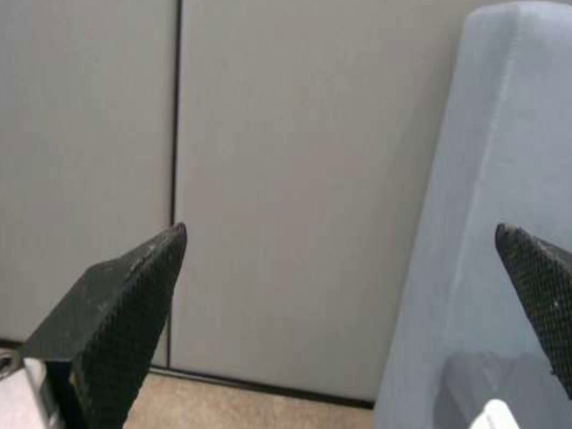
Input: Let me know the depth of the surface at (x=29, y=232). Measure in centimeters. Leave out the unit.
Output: 54.1
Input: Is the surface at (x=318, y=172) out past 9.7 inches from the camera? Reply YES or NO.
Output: YES
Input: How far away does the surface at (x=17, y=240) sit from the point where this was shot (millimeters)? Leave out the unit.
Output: 547
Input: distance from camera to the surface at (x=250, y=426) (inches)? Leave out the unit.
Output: 24.1
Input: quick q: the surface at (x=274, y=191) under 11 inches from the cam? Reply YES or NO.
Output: NO
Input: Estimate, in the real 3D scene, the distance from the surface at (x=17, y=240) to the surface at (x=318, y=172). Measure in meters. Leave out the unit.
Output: 0.454
